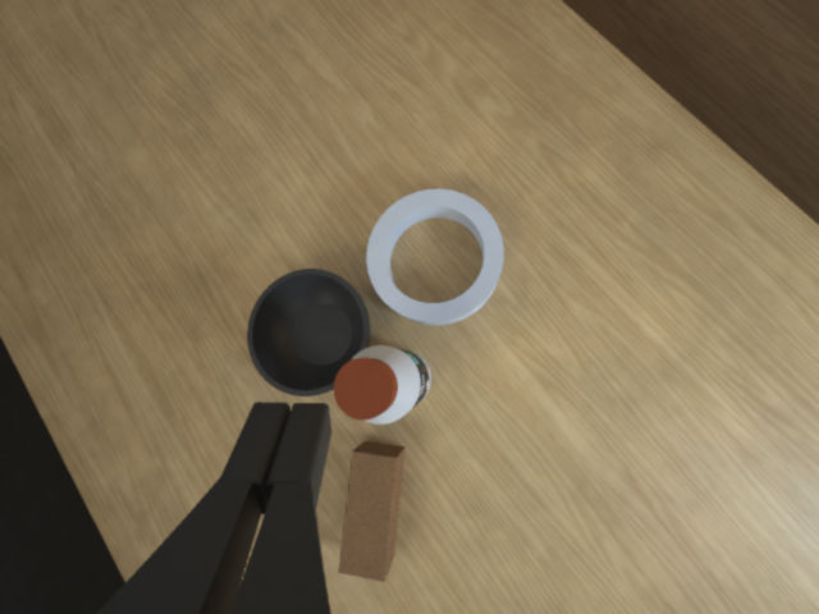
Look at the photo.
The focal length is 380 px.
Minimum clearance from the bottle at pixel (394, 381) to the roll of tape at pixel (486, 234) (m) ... 0.023
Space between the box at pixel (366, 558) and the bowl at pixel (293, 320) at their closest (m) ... 0.044
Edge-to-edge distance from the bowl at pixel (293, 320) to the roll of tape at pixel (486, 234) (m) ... 0.012
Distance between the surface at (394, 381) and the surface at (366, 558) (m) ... 0.147
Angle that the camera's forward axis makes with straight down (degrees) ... 12
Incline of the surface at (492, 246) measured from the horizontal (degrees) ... 0
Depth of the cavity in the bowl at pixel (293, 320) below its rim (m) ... 0.031
